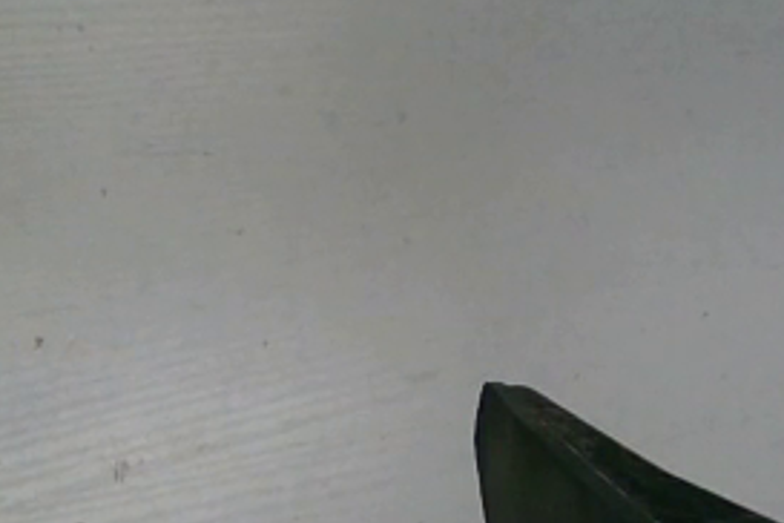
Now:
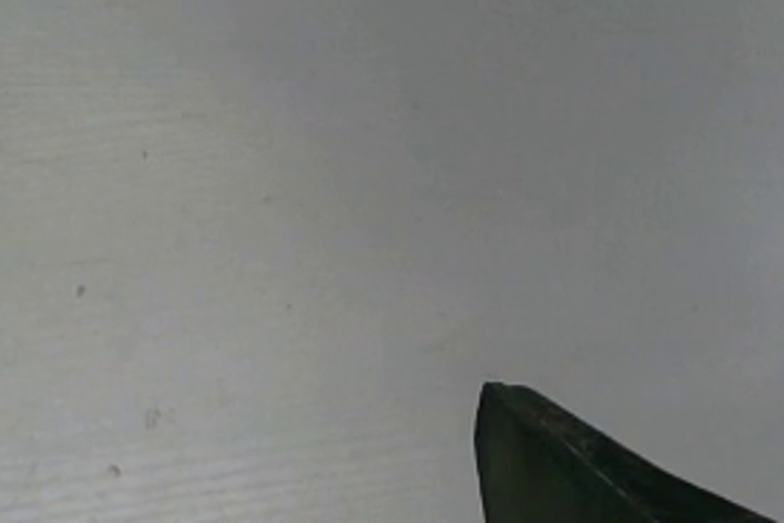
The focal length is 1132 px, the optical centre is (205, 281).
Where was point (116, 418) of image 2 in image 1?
[80, 472]
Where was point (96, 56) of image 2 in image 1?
[45, 86]
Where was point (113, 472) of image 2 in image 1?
out of view
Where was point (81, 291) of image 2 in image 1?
[38, 342]
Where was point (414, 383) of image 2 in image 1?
[401, 415]
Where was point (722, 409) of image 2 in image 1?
[731, 419]
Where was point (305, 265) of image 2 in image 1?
[282, 298]
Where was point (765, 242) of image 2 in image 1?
[781, 240]
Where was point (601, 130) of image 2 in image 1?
[605, 131]
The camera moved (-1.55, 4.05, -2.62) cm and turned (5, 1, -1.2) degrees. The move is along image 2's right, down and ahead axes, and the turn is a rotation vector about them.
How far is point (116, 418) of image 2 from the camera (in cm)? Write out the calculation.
Same point in image 1: (80, 472)
Lens distortion: small
With the camera's turn undone = (80, 472) rotated by (-5, -1, 1.2) degrees = (52, 573)
Parallax in y = 573 - 418 = 155 px
Pixels from centre = 573 - 281 = 292 px
Depth = (focal length * move down - pixels from centre * move ahead) / parallax = (1132 * 4.05 - 292 * (-2.62)) / 155 = (4584.6 - (-765.04)) / 155 = 5349.64 / 155 = 34.5 cm
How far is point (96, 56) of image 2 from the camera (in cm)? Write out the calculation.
Same point in image 1: (45, 86)
Lens distortion: small
With the camera's turn undone = (45, 86) rotated by (-5, -1, 1.2) degrees = (30, 183)
Parallax in y = 183 - 56 = 127 px
Pixels from centre = 183 - 281 = -98 px
Depth = (focal length * move down - pixels from centre * move ahead) / parallax = (1132 * 4.05 - (-98) * (-2.62)) / 127 = (4584.6 - 256.76) / 127 = 4327.84 / 127 = 34.1 cm
